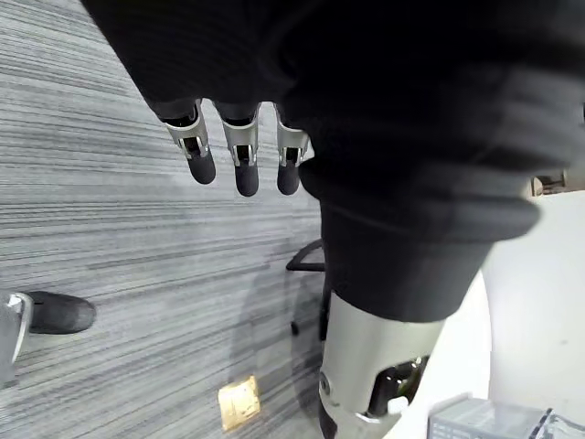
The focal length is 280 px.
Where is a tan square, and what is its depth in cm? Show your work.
Location: (239, 402)
Edge pixels: (219, 406), (260, 399)
Apparent size = sqrt((260 - 219)**2 + (406 - 399)**2) = 42 px
Physical size ~ 11.3 cm
Distance from the camera = focal length * physical size / apparent size = 280 * 11.3 / 42 = 75.3 cm
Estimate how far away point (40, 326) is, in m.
0.453
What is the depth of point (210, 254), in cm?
67.8
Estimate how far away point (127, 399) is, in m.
0.544
